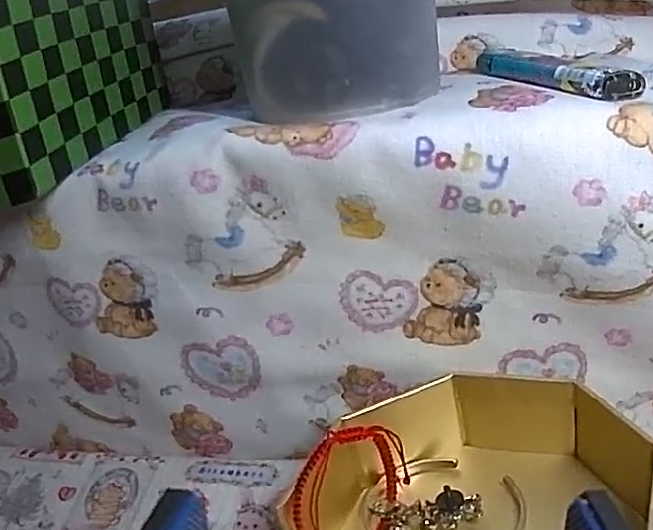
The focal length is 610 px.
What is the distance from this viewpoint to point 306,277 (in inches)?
8.95

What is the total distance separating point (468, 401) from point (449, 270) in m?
0.058

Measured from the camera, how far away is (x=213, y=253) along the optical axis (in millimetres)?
229

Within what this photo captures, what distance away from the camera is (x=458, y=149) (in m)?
0.188

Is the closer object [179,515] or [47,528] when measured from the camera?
[179,515]

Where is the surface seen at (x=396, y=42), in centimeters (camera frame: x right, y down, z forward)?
(2.3, -8.0, 20.6)

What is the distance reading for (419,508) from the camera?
207 millimetres

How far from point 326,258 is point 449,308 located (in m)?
0.049

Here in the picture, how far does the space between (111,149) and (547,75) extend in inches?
7.06

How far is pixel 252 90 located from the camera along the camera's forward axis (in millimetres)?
228

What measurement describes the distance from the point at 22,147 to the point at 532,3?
235 millimetres

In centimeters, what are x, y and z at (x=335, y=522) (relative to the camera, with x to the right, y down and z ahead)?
(0.2, 9.6, 21.3)

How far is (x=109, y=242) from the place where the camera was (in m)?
0.234

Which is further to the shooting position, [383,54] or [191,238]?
[191,238]

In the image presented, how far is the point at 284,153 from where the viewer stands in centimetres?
20.4

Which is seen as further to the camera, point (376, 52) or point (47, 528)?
point (47, 528)

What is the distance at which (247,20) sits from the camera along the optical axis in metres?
0.211

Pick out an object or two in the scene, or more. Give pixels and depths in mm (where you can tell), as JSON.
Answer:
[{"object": "pen", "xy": [561, 74], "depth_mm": 204}, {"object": "red cord bracelet", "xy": [353, 485]}]
